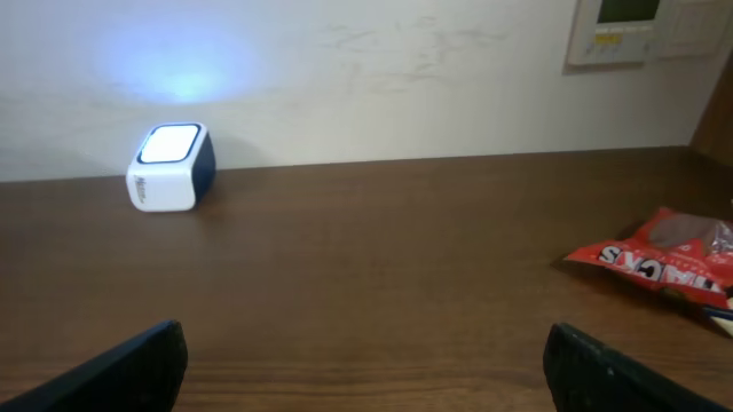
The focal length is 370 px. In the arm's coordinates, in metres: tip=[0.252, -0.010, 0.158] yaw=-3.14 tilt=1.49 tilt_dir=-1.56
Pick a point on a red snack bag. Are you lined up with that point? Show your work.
Red snack bag: pixel (676, 256)
Spot straight below the gripper: below the picture
Error right in the picture ≈ 0.255 m
Error up in the picture ≈ 0.186 m
Picture right, in the arm's axes = (cos(yaw), sin(yaw)) = (cos(-3.14), sin(-3.14)) = (-1.000, -0.002)
Picture up, in the arm's axes = (-sin(yaw), cos(yaw)) = (0.002, -1.000)
Move = error right * picture right + error up * picture up = 0.255 * (-1.000, -0.002) + 0.186 * (0.002, -1.000) = (-0.255, -0.187) m
New position = tip + move = (0.252, -0.010) + (-0.255, -0.187) = (-0.003, -0.197) m
Length of the move = sqrt((-0.255)^2 + (-0.187)^2) = 0.316 m
Lined up (within 0.02 m)? 0.316 >= 0.02, so no
